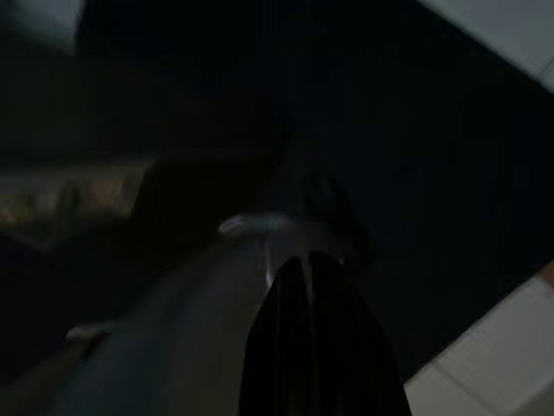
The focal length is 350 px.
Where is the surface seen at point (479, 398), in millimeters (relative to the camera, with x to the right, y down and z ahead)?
(356, 339, 616)

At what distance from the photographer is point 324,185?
621 millimetres

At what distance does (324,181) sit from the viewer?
24.49 inches

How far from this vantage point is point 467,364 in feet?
2.059

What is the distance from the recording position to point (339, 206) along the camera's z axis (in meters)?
0.617

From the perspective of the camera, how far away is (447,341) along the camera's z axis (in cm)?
62.7

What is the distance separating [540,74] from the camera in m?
0.524

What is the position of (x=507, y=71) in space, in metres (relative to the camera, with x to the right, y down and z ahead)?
(0.356, -0.206, 0.540)

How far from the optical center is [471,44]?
0.547 m

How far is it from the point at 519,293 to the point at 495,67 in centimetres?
37.1

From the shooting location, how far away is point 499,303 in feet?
1.963

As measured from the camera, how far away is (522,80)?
0.535 metres

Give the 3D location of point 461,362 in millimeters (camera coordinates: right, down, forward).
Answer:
(332, 284, 630)
